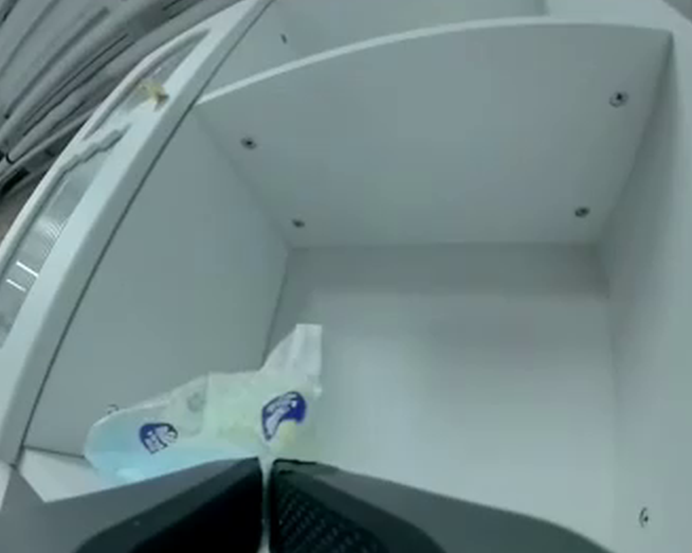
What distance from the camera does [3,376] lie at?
0.123 m

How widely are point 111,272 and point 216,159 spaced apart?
163 millimetres

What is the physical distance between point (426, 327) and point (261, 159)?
0.247 meters

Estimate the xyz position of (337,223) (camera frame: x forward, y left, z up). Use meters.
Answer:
(0.392, 0.009, 0.065)

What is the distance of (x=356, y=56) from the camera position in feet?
0.715

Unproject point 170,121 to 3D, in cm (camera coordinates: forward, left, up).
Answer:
(23.9, 14.6, 14.0)

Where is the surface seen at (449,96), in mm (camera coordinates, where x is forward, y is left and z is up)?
(237, -84, 138)

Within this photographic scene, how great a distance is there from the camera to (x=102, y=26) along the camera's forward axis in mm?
863

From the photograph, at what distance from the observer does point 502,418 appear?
0.928ft

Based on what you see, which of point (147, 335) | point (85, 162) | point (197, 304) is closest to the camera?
point (147, 335)

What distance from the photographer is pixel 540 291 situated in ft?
1.102

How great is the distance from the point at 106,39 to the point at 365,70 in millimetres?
1430

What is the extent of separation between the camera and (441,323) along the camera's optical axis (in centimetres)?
34.6

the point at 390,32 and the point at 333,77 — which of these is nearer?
the point at 333,77

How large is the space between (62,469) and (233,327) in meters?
0.227

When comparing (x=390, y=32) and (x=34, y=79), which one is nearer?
(x=390, y=32)

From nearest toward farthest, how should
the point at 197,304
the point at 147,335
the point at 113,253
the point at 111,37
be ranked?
the point at 113,253, the point at 147,335, the point at 197,304, the point at 111,37

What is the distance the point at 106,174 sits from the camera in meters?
0.208

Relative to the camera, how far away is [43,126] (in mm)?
1250

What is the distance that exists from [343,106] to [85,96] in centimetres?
168.5

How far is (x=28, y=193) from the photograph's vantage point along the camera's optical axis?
1.523 meters

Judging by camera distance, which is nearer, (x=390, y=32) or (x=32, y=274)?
(x=32, y=274)

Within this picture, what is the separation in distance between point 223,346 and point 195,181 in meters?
0.167
